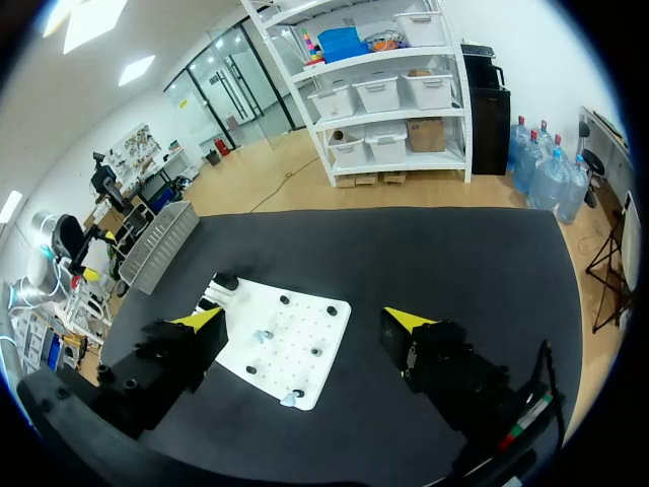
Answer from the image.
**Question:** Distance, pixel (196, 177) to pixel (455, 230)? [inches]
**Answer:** Straight line: 183.6 in.

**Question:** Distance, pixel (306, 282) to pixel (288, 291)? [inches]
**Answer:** Straight line: 1.3 in.

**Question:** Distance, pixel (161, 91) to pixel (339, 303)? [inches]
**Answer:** Straight line: 211.5 in.

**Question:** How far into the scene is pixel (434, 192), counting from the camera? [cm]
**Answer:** It's about 134.7 cm away.

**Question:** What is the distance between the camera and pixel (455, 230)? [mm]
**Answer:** Close to 286 mm.

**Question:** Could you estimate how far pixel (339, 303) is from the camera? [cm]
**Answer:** Pixel (339, 303) sits about 28.4 cm away.

